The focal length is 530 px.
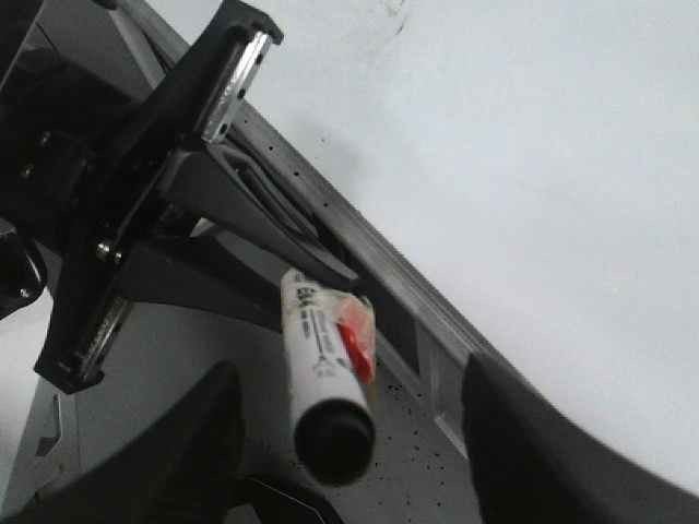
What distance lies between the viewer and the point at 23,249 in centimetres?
41.6

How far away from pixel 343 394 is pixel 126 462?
4.0 centimetres

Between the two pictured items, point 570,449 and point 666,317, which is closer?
point 570,449

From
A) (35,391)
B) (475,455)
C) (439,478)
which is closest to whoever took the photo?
(475,455)

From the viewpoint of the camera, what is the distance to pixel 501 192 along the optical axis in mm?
245

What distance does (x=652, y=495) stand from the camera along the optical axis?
0.064 meters

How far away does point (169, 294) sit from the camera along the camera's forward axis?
0.594 ft

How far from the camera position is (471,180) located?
256mm

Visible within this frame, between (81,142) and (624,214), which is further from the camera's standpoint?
(624,214)

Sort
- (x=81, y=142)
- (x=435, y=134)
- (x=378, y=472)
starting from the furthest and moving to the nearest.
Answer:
(x=378, y=472), (x=435, y=134), (x=81, y=142)

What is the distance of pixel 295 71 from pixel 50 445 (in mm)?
385

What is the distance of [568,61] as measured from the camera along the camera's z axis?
8.89 inches

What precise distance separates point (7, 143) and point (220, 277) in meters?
0.086

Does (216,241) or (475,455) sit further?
(216,241)

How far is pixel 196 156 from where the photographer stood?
0.177 meters

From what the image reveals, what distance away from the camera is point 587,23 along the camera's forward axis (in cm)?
22.1

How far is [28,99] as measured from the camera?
0.597 feet

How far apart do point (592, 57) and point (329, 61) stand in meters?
0.153

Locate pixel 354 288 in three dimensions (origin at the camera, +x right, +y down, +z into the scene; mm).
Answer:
(0, 12, 171)

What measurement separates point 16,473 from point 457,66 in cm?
45.5

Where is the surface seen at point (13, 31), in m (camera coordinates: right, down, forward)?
(-0.099, -0.064, 0.157)

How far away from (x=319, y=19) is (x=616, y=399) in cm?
25.9

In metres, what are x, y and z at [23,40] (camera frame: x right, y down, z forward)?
(-0.099, -0.063, 0.162)
